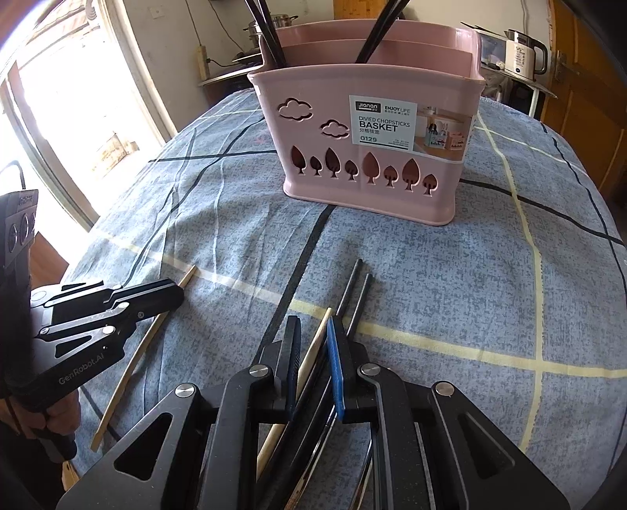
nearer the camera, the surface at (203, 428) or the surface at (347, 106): surface at (203, 428)
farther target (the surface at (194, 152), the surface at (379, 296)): surface at (194, 152)
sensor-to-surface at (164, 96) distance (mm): 847
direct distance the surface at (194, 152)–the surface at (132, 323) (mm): 271
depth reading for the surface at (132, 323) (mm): 116
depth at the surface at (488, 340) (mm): 106
